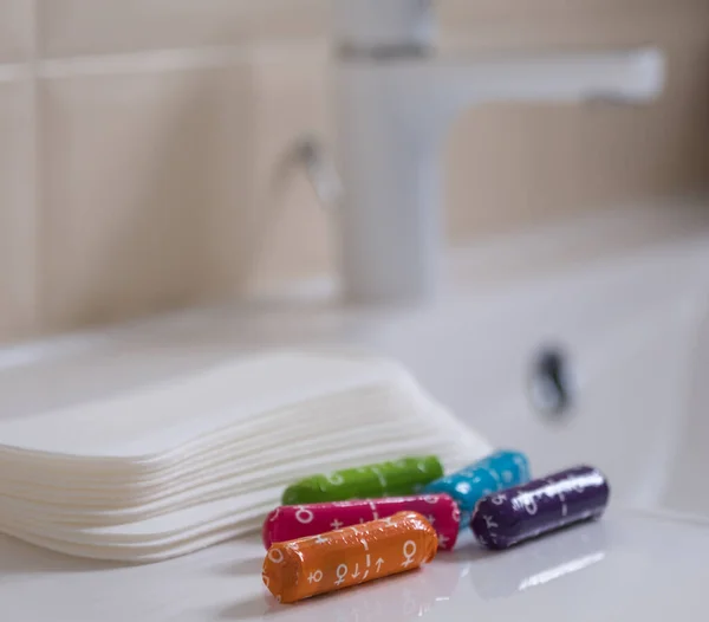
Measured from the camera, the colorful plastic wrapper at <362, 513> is 0.470 m away.
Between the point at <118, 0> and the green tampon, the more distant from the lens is the point at <118, 0>.
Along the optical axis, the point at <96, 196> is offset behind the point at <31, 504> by 0.169 m.
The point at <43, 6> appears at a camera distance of 0.617 m.
